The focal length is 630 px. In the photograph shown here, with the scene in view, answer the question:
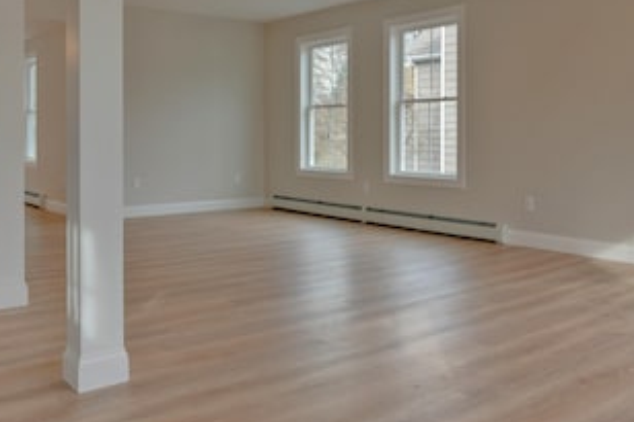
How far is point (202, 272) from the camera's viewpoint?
4834 millimetres

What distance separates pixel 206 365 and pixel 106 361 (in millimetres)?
451

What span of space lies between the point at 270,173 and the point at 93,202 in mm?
6389

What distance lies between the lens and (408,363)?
3001 mm

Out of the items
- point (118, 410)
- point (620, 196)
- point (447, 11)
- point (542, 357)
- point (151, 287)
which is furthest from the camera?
point (447, 11)

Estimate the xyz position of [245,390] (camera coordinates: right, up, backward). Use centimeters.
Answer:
(-29, -71, -270)

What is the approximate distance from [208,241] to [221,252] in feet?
1.82

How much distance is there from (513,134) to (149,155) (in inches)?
177

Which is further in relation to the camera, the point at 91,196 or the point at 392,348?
the point at 392,348

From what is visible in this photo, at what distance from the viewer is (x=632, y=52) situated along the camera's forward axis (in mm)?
4993

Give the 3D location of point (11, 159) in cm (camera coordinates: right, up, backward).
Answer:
(-183, 32, -382)

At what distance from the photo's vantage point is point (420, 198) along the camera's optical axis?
274 inches

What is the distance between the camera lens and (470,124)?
633 centimetres

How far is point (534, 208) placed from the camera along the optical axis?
586 centimetres

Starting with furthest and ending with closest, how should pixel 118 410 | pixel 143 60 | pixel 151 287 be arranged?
pixel 143 60
pixel 151 287
pixel 118 410

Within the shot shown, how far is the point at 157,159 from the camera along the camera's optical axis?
8.11 m

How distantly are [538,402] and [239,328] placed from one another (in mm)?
1586

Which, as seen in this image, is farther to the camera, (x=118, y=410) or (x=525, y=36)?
(x=525, y=36)

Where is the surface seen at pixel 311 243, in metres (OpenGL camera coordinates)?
(-0.04, -0.29, -6.10)

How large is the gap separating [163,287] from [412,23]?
4096mm

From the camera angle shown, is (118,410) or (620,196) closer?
(118,410)

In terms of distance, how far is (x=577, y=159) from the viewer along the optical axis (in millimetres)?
5476

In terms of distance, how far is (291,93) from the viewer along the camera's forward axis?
27.9 ft
